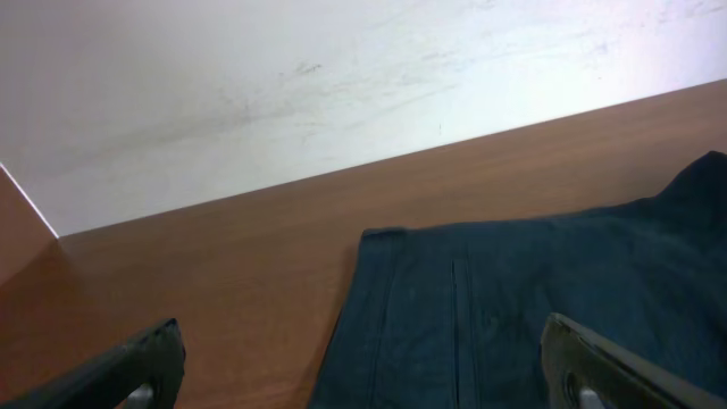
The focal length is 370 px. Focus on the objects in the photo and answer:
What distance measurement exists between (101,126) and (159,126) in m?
0.090

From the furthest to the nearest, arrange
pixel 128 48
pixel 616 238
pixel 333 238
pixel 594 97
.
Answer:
pixel 594 97, pixel 128 48, pixel 333 238, pixel 616 238

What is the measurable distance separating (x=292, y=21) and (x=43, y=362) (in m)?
0.506

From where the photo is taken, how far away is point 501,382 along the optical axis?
0.832 ft

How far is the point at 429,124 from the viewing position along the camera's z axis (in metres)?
0.610

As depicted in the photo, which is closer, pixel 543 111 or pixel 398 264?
pixel 398 264

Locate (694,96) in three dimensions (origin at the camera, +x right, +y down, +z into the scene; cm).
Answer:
(52.1, -17.4, 57.8)

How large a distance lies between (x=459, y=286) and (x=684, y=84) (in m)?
0.584

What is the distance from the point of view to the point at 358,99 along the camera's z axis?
583 mm

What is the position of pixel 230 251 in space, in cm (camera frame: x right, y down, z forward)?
(-17.9, 6.1, 48.7)

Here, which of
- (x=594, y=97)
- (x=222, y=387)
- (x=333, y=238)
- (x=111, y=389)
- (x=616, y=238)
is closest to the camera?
(x=111, y=389)

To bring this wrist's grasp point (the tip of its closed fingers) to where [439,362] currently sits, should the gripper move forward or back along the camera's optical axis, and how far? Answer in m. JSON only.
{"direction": "forward", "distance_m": 0.183}

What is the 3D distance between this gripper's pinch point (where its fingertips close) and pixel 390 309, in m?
0.249

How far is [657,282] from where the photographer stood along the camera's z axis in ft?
0.955

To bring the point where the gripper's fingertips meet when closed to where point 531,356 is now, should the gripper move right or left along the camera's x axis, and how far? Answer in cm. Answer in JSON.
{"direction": "right", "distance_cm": 12.1}

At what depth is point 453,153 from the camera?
0.592m

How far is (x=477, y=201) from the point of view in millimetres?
460

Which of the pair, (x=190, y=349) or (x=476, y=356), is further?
(x=190, y=349)

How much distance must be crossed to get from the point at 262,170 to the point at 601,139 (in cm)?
52.5

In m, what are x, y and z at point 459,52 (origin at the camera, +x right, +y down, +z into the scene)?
(0.143, -0.232, 0.558)

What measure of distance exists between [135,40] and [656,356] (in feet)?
2.234

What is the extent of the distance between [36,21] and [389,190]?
1.771 feet

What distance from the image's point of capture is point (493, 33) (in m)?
0.547

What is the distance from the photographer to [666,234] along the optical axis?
13.06 inches

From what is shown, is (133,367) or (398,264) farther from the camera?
(398,264)

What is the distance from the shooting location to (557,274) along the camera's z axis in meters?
0.324

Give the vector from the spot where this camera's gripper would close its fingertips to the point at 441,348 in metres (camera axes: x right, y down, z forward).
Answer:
(0.061, 0.078, 0.193)
